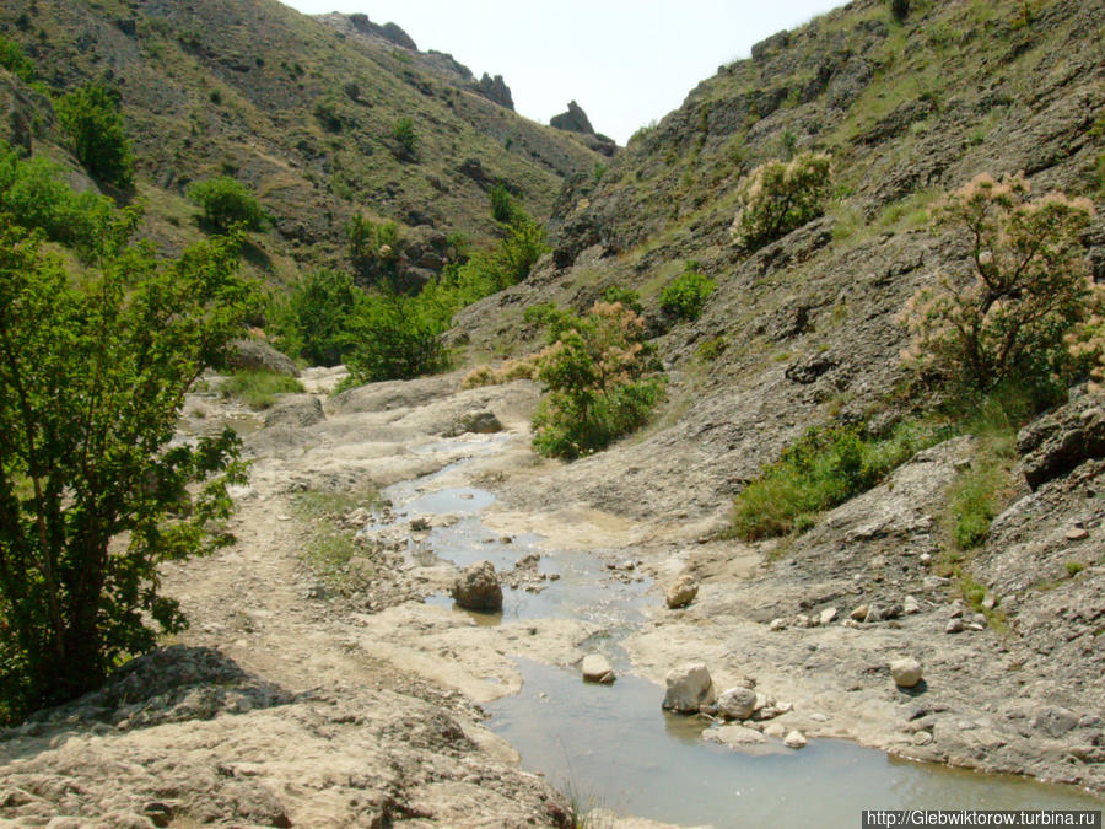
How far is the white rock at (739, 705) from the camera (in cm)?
669.1
